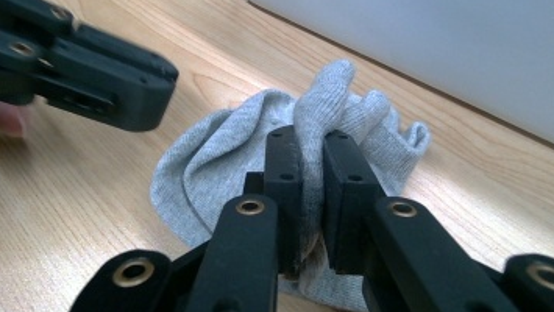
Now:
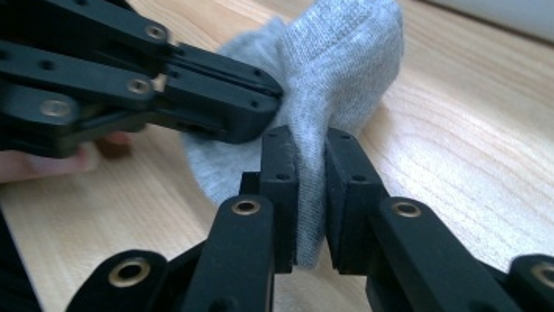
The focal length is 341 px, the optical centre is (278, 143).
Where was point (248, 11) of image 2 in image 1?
[198, 50]
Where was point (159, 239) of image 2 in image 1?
hidden
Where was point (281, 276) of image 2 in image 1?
hidden
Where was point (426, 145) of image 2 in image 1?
hidden
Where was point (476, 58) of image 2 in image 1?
[397, 107]
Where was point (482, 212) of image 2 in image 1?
hidden
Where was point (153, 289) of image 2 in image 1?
on the gripper
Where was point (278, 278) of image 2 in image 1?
hidden
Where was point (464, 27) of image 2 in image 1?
[388, 79]
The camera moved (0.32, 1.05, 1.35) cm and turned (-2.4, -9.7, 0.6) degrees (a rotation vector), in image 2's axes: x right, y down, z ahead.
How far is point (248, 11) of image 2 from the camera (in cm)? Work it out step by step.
In image 1: (198, 50)
Lens distortion: small
Corrected for the turn = (198, 50) rotated by (2.4, 9.7, -0.6) degrees = (256, 38)
Disparity in y = 38 - 11 = 27 px
Pixels from centre = 38 - 143 = -105 px
Depth = (focal length · move down - pixels from centre · move ahead) / disparity = (341 · 1.05 - (-105) · 1.35) / 27 = (358.05 - (-141.75)) / 27 = 499.8 / 27 = 18.5 cm
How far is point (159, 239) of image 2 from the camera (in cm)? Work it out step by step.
In image 1: hidden, so can't triangulate
Depth by eye ≈ 12.8 cm
